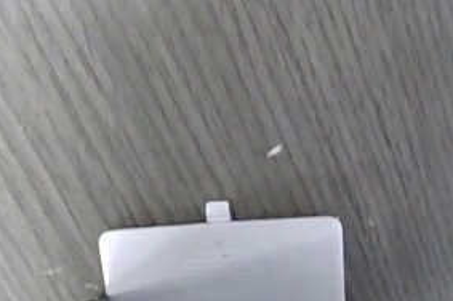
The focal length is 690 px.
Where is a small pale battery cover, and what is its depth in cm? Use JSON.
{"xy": [223, 293], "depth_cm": 14.6}
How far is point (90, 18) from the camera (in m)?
0.12
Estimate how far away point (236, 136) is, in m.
0.14
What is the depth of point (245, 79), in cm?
13.0
